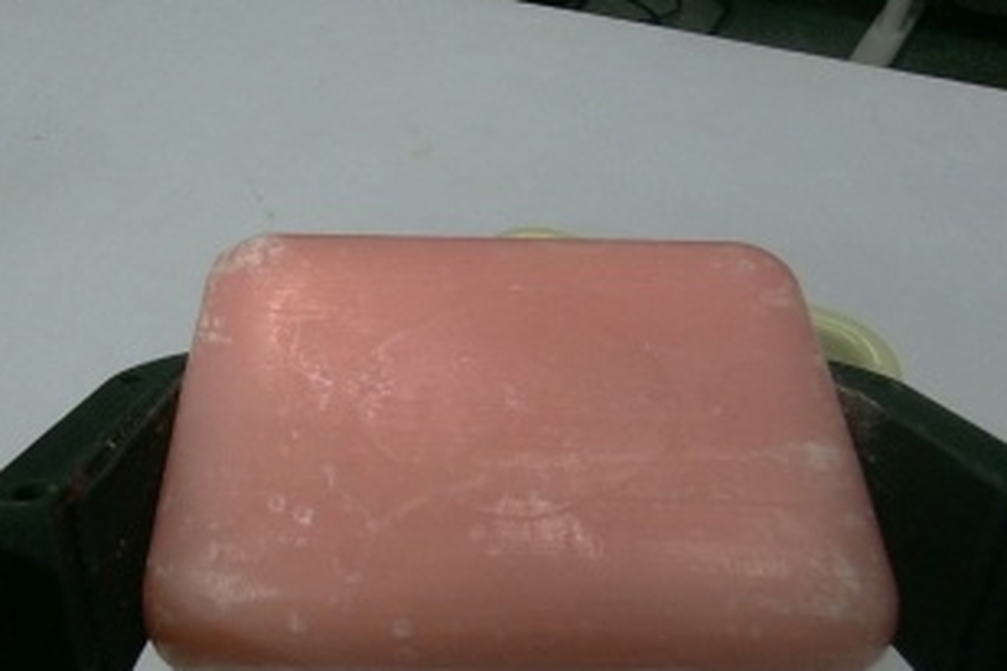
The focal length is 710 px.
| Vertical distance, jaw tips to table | 9.6cm |
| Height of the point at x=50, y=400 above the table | 0.0cm |
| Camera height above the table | 19.2cm |
